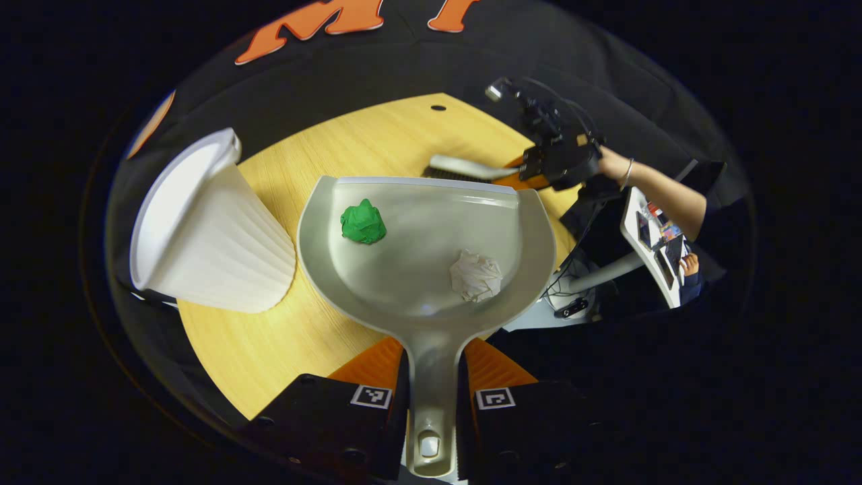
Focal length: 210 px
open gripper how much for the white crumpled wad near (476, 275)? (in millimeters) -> 43 mm
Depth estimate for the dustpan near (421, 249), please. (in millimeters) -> 172 mm
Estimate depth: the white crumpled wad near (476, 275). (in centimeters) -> 16.0 cm
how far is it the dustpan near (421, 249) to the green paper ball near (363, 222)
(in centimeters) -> 5.2 cm
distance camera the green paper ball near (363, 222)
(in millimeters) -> 158 mm
